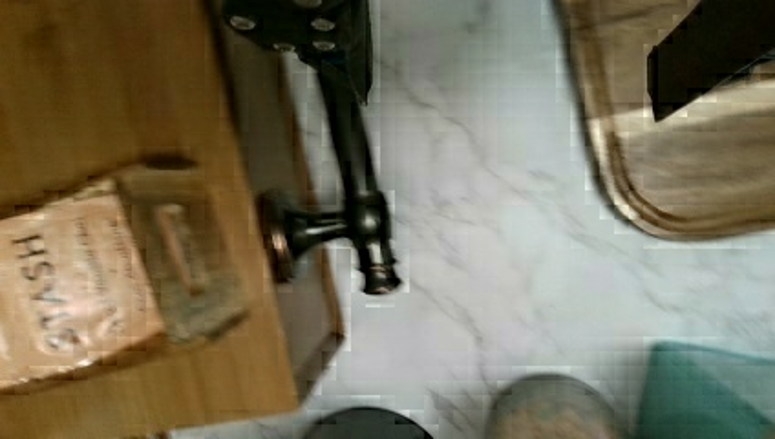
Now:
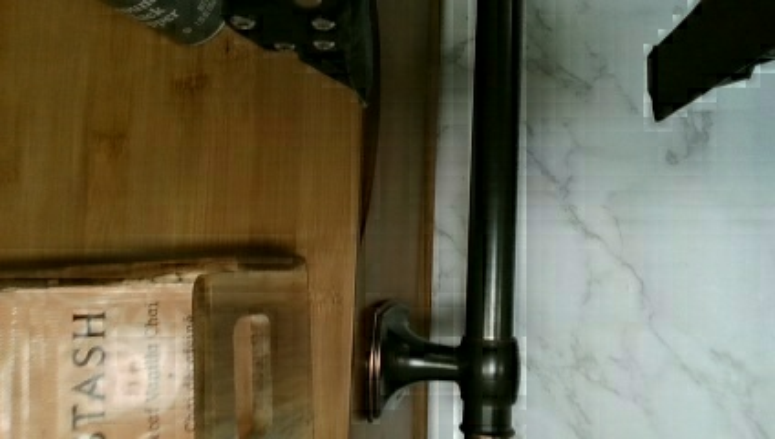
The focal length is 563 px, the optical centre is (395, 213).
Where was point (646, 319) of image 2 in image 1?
[479, 160]
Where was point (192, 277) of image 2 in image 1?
[105, 187]
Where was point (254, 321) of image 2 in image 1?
[170, 210]
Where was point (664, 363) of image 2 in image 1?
[499, 190]
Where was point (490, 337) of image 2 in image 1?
[363, 192]
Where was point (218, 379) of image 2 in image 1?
[156, 251]
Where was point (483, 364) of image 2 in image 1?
[363, 218]
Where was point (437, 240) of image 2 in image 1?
[306, 140]
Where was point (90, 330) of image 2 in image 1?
[31, 249]
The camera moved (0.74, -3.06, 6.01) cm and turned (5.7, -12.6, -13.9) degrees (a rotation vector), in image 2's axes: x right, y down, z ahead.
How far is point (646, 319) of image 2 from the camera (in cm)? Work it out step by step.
Match in image 1: (479, 160)
Lens distortion: small
Without the rotation = (479, 160) rotated by (-5.7, 12.6, 13.9) degrees = (615, 253)
Parallax in y = 253 − 319 = -66 px
Pixels from centre = 253 − 213 = 40 px
Depth = (focal length × move down − pixels from centre × move ahead) ÷ parallax = (563 × (-3.06) − 40 × 6.01) ÷ (-66) = (-1722.78 − 240.4) ÷ (-66) = -1963.18 ÷ (-66) = 29.7 cm
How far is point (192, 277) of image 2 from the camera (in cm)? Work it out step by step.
Match in image 1: (105, 187)
Lens distortion: small
Without the rotation = (105, 187) rotated by (-5.7, 12.6, 13.9) degrees = (254, 194)
Parallax in y = 194 − 277 = -83 px
Pixels from centre = 194 − 213 = -19 px
Depth = (focal length × move down − pixels from centre × move ahead) ÷ parallax = (563 × (-3.06) − (-19) × 6.01) ÷ (-83) = (-1722.78 − (-114.19)) ÷ (-83) = -1608.59 ÷ (-83) = 19.4 cm
